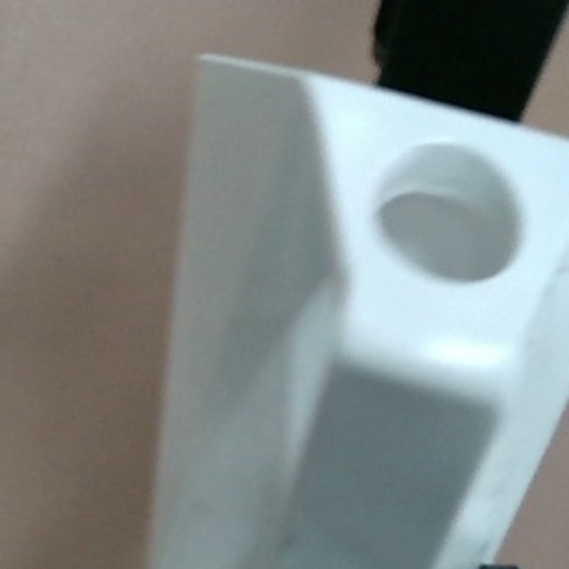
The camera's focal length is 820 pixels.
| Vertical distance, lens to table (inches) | 19.7 |
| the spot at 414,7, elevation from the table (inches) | 14.6 |
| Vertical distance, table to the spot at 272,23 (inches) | 0.0 |
